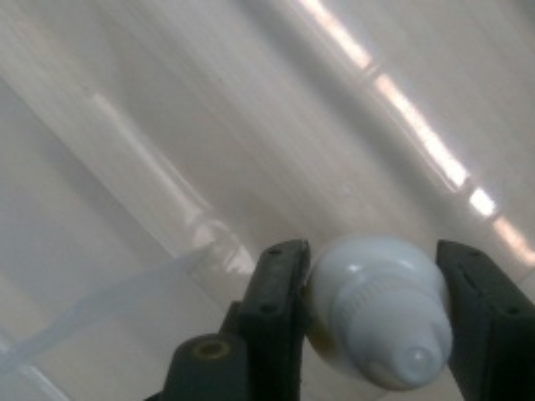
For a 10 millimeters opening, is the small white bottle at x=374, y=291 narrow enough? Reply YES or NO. NO
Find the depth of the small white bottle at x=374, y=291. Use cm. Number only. 8.0
